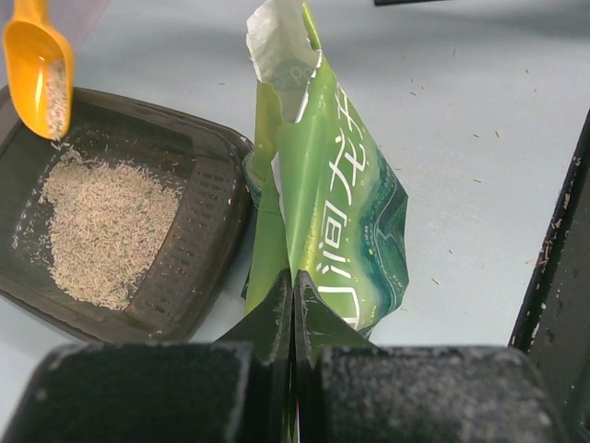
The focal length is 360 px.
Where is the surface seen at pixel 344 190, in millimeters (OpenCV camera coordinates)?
(27, -23, 221)

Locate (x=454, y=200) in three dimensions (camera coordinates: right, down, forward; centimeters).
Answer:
(16.6, -2.9, 38.6)

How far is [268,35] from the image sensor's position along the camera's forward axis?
22.6cm

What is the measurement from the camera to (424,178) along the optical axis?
0.399 metres

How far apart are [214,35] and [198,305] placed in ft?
1.280

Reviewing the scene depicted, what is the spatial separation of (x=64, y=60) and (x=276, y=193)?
0.353 m

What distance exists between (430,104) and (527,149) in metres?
0.114

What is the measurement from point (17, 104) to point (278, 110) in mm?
330

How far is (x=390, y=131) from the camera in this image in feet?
1.382

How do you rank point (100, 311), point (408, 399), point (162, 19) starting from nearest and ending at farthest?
point (408, 399) → point (100, 311) → point (162, 19)

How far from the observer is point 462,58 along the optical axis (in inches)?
16.78

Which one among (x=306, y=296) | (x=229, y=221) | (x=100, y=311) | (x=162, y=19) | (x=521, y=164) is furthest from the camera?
(x=162, y=19)

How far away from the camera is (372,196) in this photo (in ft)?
0.853

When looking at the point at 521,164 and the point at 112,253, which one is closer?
the point at 521,164

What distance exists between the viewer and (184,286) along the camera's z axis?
34.1cm

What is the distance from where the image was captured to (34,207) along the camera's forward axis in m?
0.494

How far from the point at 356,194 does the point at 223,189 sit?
0.168 metres

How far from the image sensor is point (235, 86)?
18.97 inches

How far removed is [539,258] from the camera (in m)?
0.355

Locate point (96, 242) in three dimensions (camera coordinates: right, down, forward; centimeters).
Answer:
(-25.8, 1.8, 45.5)

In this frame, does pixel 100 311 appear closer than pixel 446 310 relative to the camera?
No

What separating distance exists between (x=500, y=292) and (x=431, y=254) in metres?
0.073

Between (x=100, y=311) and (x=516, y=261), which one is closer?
(x=516, y=261)
